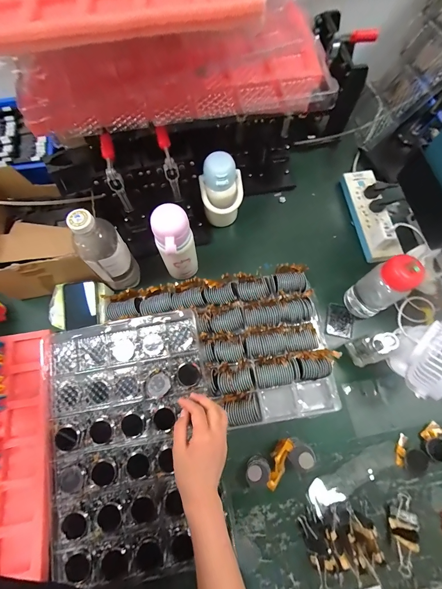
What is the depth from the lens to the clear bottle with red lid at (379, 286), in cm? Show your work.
Edges: (350, 313), (418, 260)
True size parallel to the image plane ≈ 17.4 cm
Size in the image = √((418 - 350)² + (313 - 260)²) = 86 px
Focal length ≈ 280 px
Depth = focal length · true size / size in the image = 280 · 17.4 / 86 = 56.7 cm
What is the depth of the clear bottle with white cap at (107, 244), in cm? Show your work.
Edges: (75, 209), (129, 288)
True size parallel to the image plane ≈ 19.0 cm
Size in the image = √((129 - 75)² + (288 - 209)²) = 96 px
Depth = focal length · true size / size in the image = 280 · 19.0 / 96 = 55.4 cm
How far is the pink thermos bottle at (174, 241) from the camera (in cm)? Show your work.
Edges: (163, 204), (186, 279)
True size parallel to the image plane ≈ 15.8 cm
Size in the image = √((186 - 163)² + (279 - 204)²) = 78 px
Depth = focal length · true size / size in the image = 280 · 15.8 / 78 = 56.7 cm
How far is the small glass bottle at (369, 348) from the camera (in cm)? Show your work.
Edges: (349, 355), (399, 340)
True size parallel to the image plane ≈ 10.4 cm
Size in the image = √((399 - 349)² + (355 - 340)²) = 52 px
Depth = focal length · true size / size in the image = 280 · 10.4 / 52 = 56.0 cm
